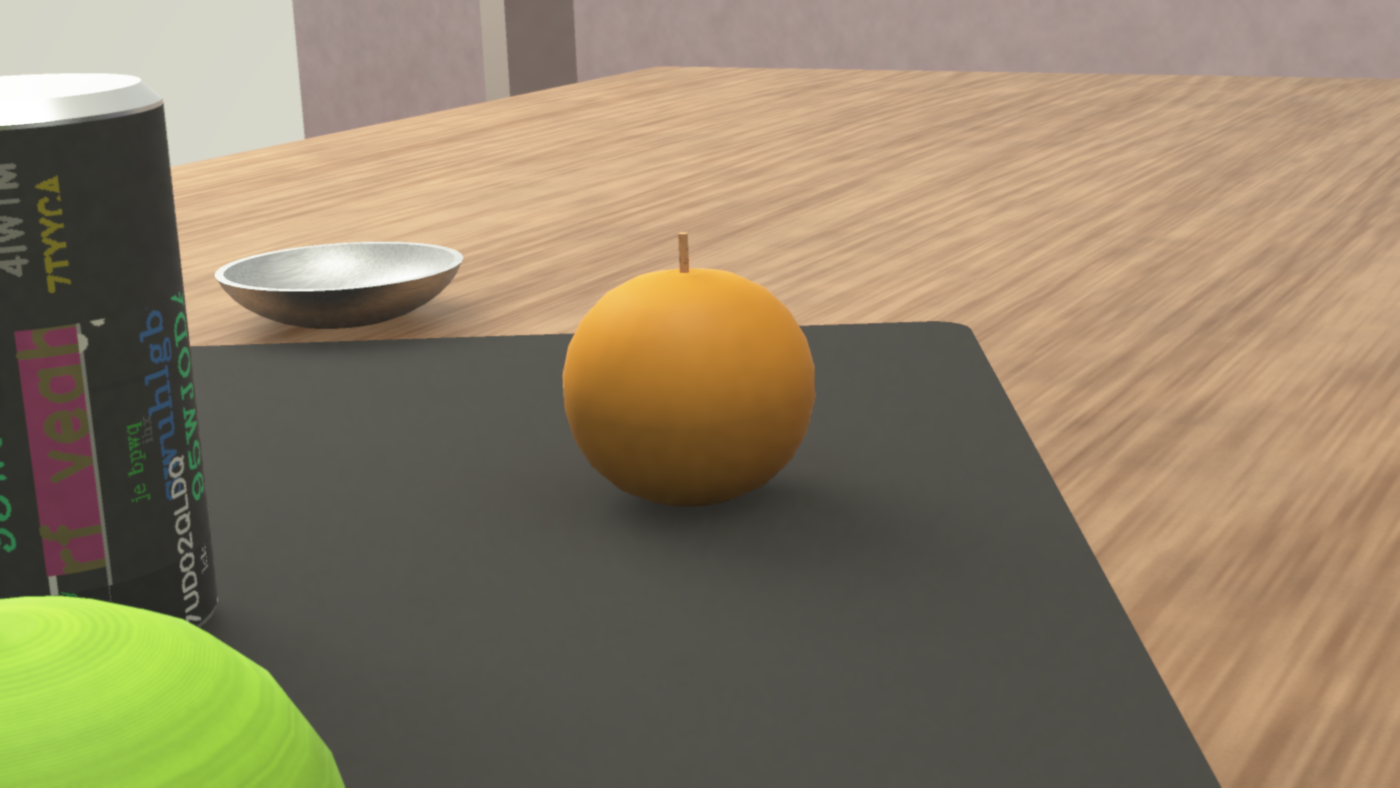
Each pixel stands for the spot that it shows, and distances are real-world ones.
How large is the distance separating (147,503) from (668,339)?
0.438 ft

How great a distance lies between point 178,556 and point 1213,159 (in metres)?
0.755

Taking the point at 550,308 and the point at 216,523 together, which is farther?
the point at 550,308

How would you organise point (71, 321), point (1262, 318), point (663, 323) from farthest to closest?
point (1262, 318)
point (663, 323)
point (71, 321)

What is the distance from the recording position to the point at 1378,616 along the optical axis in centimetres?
41.6

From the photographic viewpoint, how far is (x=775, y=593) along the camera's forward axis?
442 mm

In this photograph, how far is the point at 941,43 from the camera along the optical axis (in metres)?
4.148

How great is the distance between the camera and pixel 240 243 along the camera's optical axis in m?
0.905

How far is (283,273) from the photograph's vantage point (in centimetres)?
76.5

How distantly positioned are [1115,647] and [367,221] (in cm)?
61.7

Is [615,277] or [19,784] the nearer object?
[19,784]

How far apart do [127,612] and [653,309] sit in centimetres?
25.2

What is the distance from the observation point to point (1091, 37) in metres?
3.899

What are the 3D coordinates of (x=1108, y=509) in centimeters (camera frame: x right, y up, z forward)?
(10.4, -2.9, 49.0)

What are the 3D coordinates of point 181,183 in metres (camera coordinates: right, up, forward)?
(-0.295, 0.120, 1.098)

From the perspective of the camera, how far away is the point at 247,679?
0.237 m

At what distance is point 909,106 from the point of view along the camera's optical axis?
131.8 centimetres
